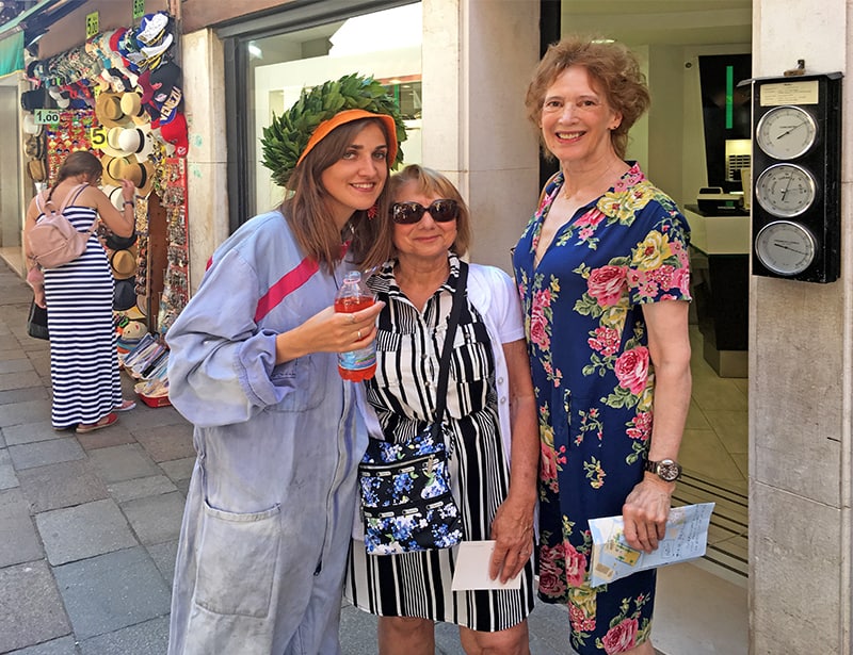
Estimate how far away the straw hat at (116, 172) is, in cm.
802.3
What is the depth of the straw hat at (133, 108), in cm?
765.6
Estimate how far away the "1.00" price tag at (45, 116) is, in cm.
1142.2
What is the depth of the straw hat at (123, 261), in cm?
784.0
